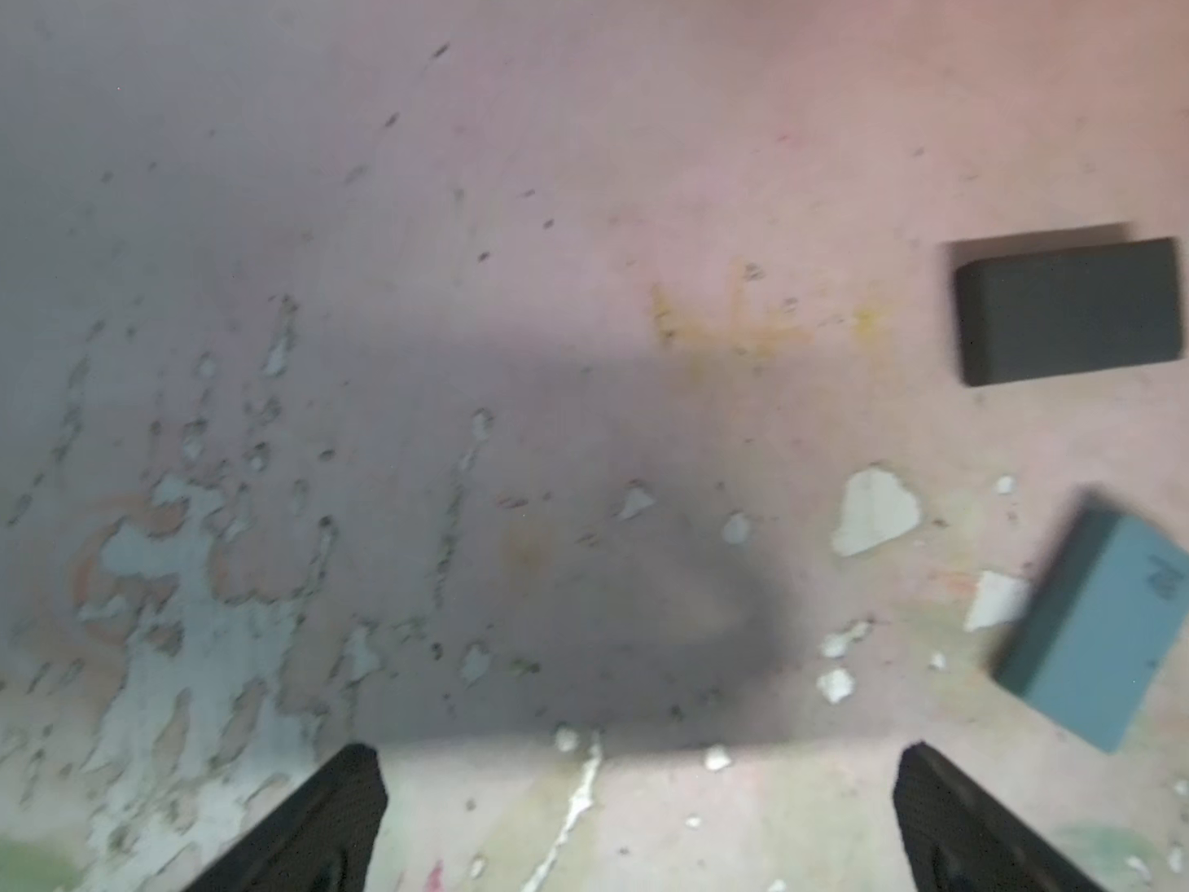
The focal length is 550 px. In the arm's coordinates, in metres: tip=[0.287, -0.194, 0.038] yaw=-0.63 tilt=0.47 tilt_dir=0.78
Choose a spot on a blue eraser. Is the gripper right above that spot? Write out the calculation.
Blue eraser: at (1112, 604)
Where the gripper would land: (636, 674)
Offset right in the picture: about 0.100 m
Offset up in the picture: about 0.015 m
Picture right, in the arm's axes = (cos(yaw), sin(yaw)) = (cos(-0.63), sin(-0.63)) = (0.808, -0.589)
Picture up, in the arm's axes = (-sin(yaw), cos(yaw)) = (0.589, 0.808)
Move = offset right * picture right + offset up * picture up = 0.100 * (0.808, -0.589) + 0.015 * (0.589, 0.808) = (0.090, -0.047) m
Target = tip + move = (0.287, -0.194) + (0.090, -0.047) = (0.377, -0.241) m
Distance to move = sqrt(0.090^2 + (-0.047)^2) = 0.102 m
Lined up (within 0.02 m)? 0.102 >= 0.02, so no
